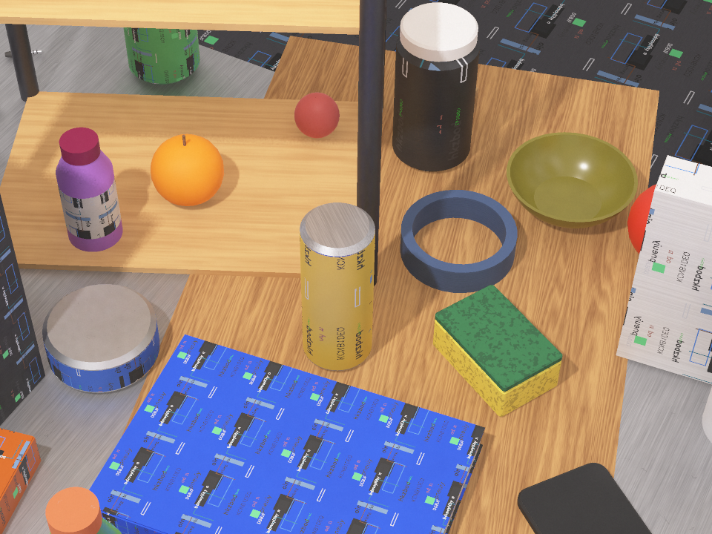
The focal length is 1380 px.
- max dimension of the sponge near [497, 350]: 9.3 cm
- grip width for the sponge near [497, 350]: 6.4 cm
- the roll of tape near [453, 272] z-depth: 108.5 cm
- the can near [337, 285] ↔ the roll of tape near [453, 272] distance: 14.6 cm
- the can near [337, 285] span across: 5.2 cm
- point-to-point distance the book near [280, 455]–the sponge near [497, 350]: 17.8 cm
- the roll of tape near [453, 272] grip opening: 9.2 cm
